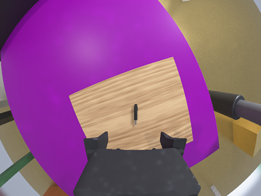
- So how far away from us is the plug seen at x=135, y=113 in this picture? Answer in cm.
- 27.0 cm.
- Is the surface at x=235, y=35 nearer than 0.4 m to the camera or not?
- No.
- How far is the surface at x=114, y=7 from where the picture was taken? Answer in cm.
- 23.9 cm.
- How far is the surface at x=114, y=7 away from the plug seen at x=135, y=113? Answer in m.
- 0.308 m.
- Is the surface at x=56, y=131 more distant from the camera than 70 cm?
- No.
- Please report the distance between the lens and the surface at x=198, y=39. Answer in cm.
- 104.9 cm.
